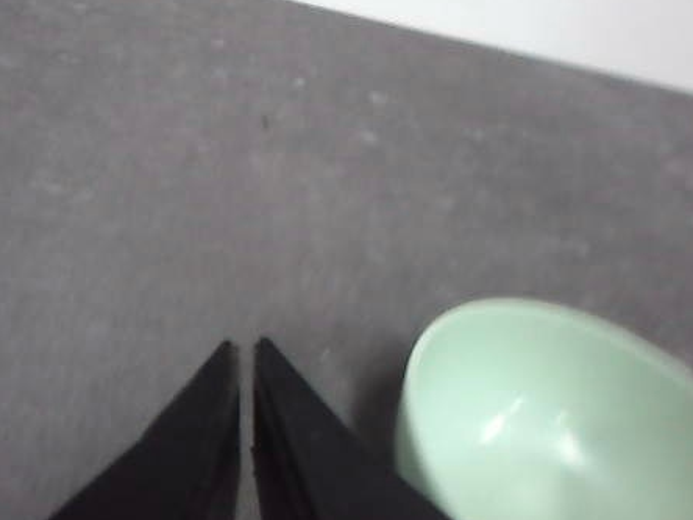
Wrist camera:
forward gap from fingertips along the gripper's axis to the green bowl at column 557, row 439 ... 133 mm.
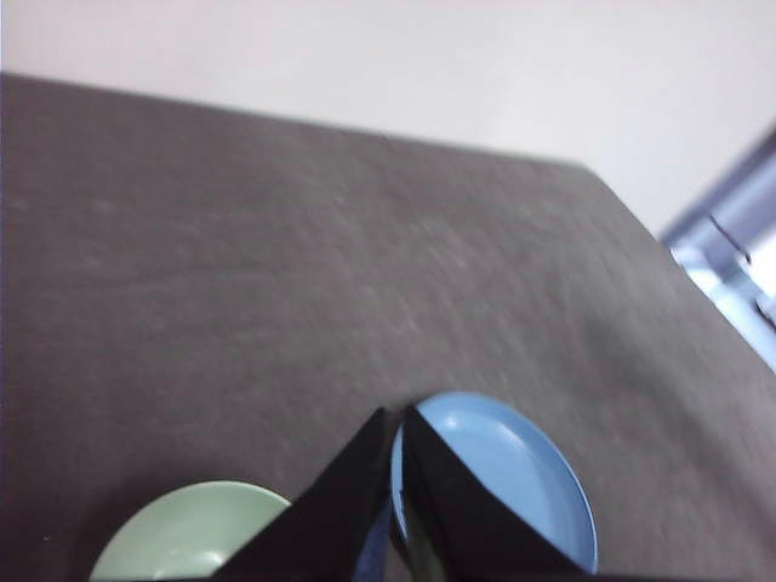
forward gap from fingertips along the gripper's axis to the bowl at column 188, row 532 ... 169 mm.
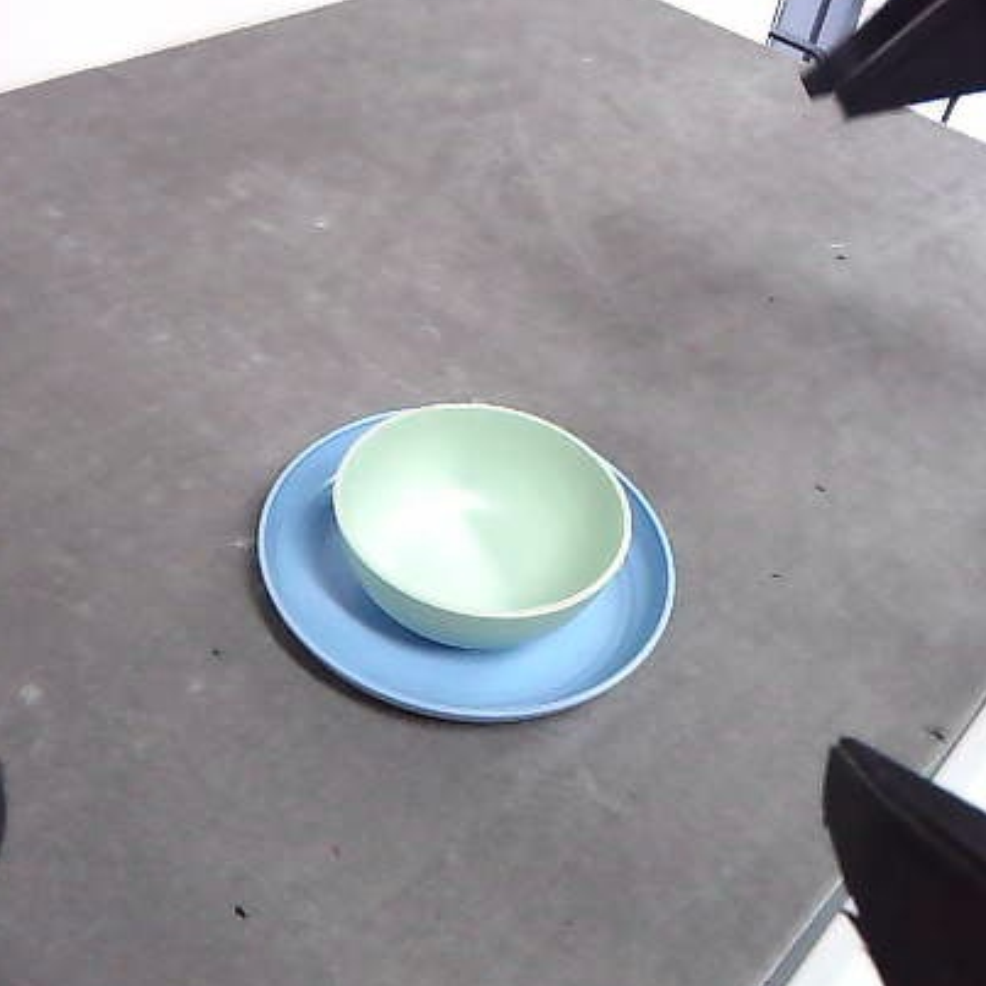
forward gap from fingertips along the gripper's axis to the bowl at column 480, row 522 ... 421 mm.
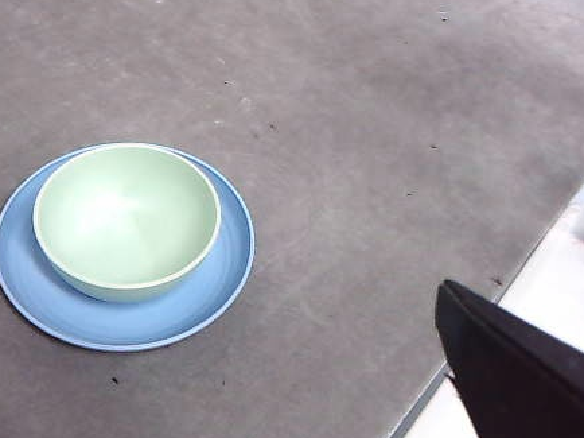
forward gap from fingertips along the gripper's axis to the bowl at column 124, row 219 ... 359 mm.
